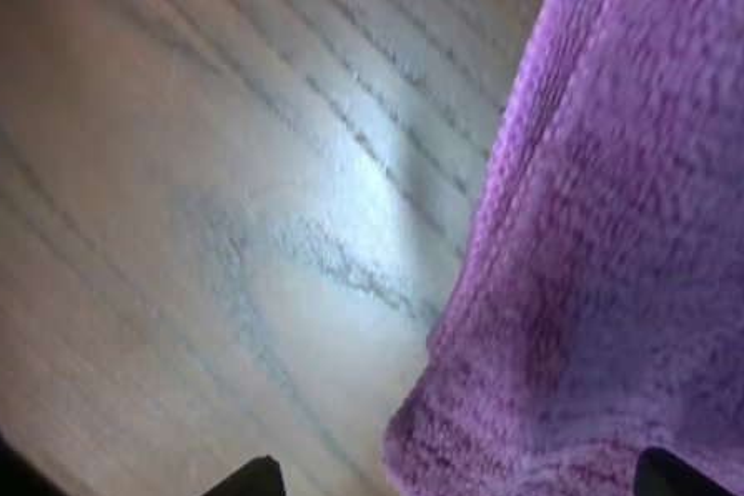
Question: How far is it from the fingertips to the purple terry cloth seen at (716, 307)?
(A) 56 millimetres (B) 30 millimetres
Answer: A

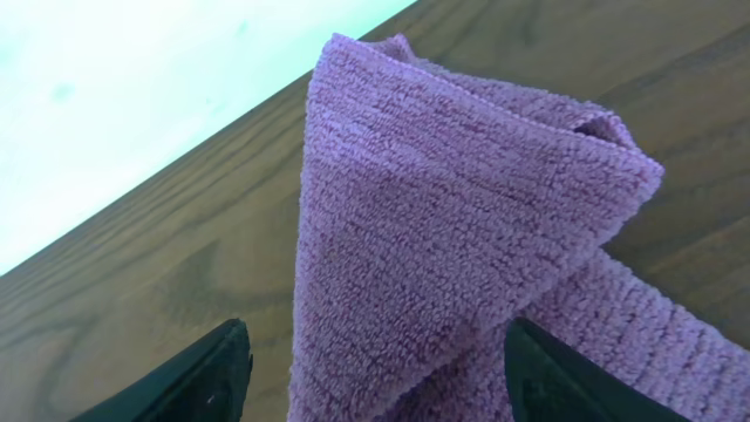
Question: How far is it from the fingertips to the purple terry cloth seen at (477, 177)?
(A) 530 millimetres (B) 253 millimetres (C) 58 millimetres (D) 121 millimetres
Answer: C

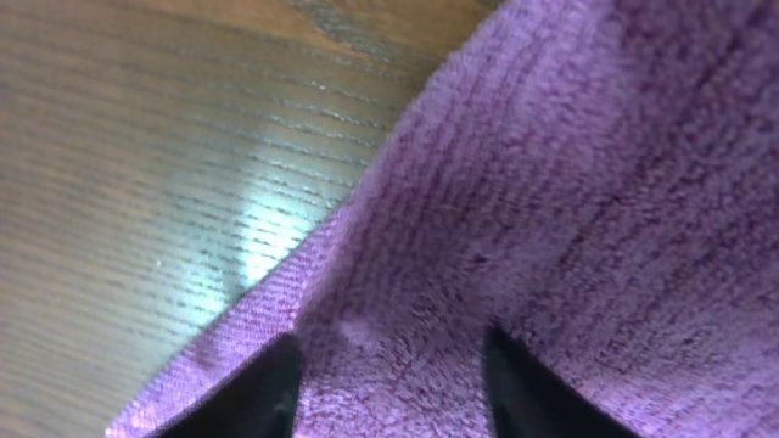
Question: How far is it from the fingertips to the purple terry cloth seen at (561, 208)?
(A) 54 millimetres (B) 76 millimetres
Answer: A

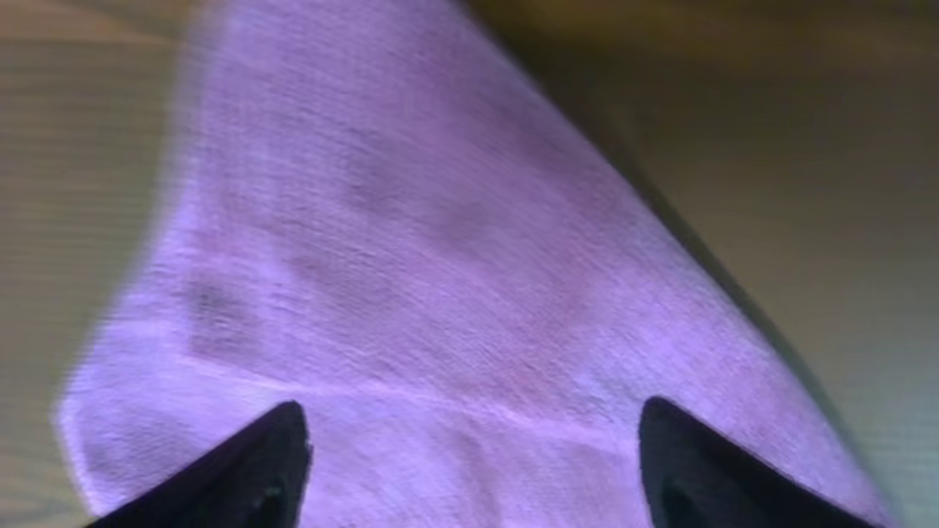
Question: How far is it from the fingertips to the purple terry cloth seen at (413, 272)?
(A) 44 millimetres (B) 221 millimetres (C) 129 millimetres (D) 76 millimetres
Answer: D

